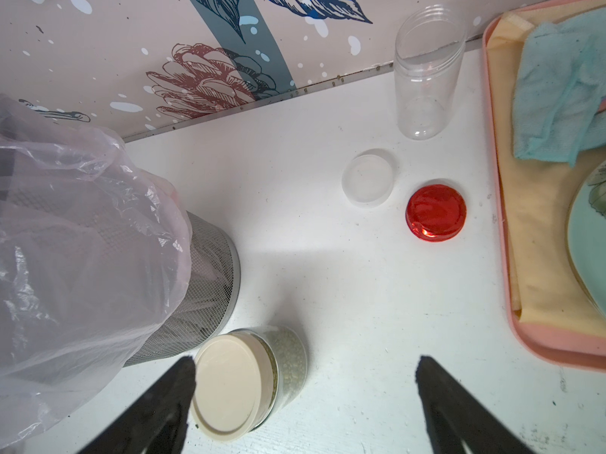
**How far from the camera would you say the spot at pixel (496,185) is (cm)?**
Roughly 28.0 centimetres

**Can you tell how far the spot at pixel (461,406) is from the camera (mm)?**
Roughly 70 millimetres

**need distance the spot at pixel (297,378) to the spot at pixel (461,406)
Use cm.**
Roughly 24.1 centimetres

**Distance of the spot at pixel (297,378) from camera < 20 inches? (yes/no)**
Yes

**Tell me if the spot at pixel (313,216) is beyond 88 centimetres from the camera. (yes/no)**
No

